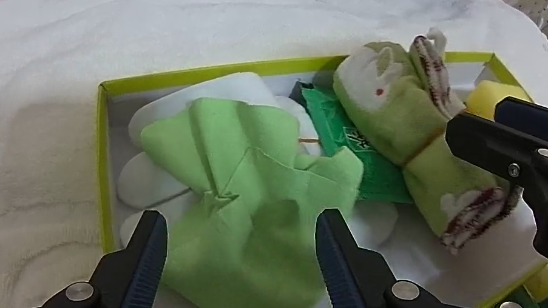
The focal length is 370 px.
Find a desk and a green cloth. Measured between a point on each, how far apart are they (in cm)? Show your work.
Desk: pixel (47, 37), depth ≈ 24.0 cm
Green cloth: pixel (240, 195), depth ≈ 13.9 cm
Offset across the image ≈ 16.5 cm
Depth offset = 24.0 − 13.9 = 10.1 cm
Distance = √(offset across the image² + depth offset²) = √(16.5² + 10.1²) = 19.3 cm
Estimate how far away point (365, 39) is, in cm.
28.2
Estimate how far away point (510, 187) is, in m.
0.128
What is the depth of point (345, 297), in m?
0.081
